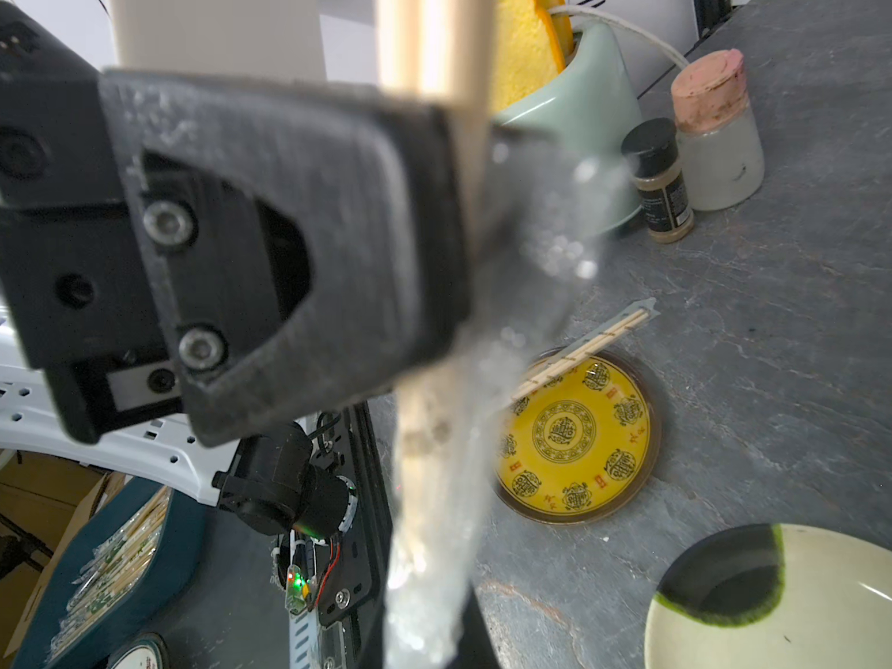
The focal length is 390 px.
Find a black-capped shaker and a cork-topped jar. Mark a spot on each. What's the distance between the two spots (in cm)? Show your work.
Black-capped shaker: at (661, 177), depth ~ 33.1 cm
Cork-topped jar: at (716, 135), depth ~ 32.2 cm
Difference in the image plane ~ 5.1 cm
Depth difference = 33.1 - 32.2 = 0.9 cm
Straight-line distance = sqrt(difference in the image plane**2 + depth difference**2) = sqrt(5.1**2 + 0.9**2) = 5.2 cm
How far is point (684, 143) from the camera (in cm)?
33.8
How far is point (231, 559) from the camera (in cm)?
51.6
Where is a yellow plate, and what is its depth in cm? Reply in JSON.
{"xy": [578, 454], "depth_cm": 31.8}
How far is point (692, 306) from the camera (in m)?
0.332
